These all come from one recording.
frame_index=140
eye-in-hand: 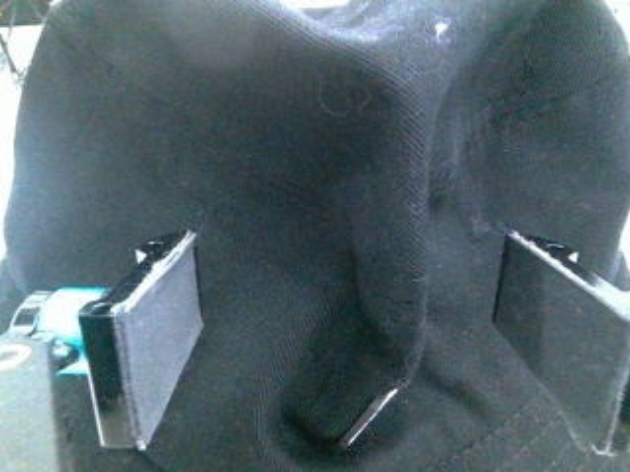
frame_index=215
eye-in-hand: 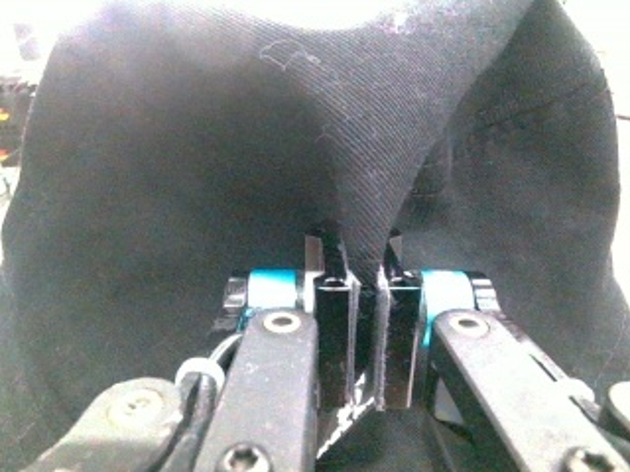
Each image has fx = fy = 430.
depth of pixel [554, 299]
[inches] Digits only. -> 6
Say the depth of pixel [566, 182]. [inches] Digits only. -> 6
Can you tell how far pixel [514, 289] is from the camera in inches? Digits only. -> 6
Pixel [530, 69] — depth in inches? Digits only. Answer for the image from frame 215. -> 6
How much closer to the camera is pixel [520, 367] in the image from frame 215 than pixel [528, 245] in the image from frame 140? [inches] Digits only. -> 1
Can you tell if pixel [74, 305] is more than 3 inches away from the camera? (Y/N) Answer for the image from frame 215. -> Y
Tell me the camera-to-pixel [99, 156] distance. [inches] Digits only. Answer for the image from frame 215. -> 5
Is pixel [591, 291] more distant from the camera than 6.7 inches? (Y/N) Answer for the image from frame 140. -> N
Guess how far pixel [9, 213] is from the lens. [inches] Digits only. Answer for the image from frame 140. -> 5
